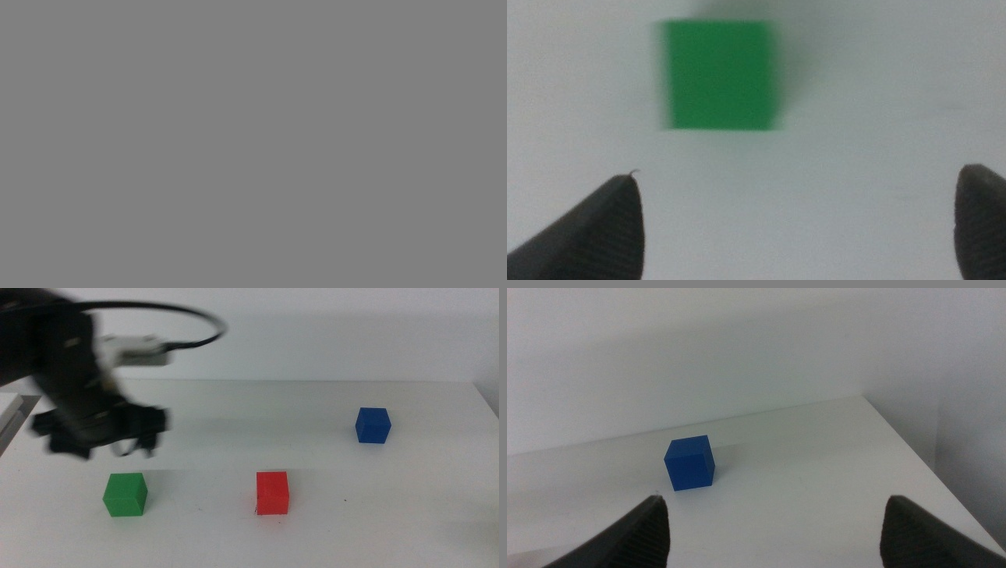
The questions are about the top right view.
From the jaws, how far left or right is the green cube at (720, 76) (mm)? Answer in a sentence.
The lateral shift required before the jaws line up with the green cube at (720, 76) is 31 mm left.

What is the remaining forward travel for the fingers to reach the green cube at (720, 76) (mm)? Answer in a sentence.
Along where the gripper points, the separation between its tips and the green cube at (720, 76) is 111 mm.

